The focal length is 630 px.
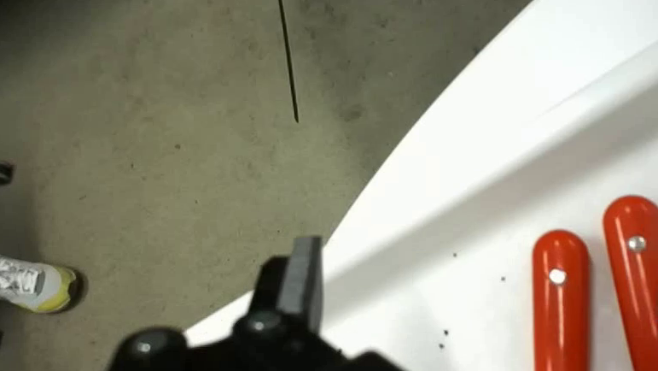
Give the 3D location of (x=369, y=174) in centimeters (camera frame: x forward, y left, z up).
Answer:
(110.1, -7.3, 1.9)

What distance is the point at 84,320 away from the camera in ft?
4.42

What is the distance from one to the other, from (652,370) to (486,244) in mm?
68

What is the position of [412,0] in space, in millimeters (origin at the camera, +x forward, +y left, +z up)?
(1143, -154, 339)

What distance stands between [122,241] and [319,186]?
0.48m

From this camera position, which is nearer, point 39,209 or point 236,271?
point 236,271

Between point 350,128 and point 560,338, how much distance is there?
97.0 centimetres

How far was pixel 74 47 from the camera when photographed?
1.59m

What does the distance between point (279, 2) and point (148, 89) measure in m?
0.36

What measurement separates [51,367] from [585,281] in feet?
4.54

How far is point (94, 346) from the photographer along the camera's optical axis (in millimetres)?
1316

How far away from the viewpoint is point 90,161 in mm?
1454

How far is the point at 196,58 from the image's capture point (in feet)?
4.53

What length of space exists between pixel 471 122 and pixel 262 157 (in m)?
1.00

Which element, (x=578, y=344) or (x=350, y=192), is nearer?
(x=578, y=344)

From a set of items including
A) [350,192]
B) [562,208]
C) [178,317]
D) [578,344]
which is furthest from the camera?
[178,317]

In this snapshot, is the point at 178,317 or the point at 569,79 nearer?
the point at 569,79

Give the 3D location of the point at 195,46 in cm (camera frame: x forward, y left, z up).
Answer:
(139.3, 28.9, 30.3)

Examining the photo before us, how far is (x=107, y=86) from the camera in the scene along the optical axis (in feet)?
4.90

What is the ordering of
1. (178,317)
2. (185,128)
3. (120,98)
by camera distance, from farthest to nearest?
1. (120,98)
2. (185,128)
3. (178,317)

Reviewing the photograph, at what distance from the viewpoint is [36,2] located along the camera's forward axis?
1.73m

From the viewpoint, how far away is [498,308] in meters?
0.21

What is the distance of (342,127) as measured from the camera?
115.1 centimetres
